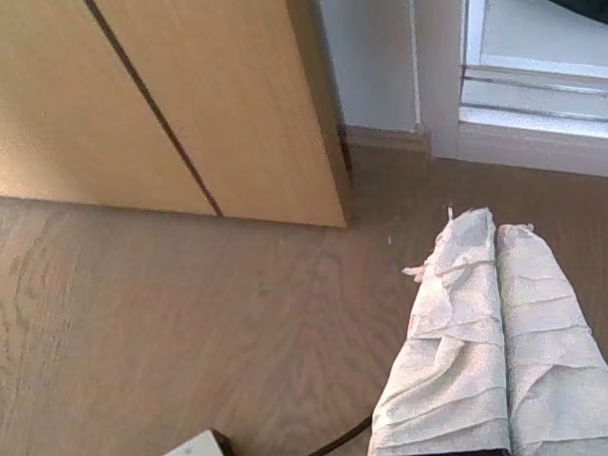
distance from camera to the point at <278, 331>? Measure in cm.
around 78.0 cm
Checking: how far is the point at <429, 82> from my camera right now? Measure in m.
around 0.731 m
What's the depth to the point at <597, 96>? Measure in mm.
around 776 mm
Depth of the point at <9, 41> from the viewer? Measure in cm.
around 61.1 cm
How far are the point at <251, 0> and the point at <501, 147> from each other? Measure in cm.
around 42.7 cm
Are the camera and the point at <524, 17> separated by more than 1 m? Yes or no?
no
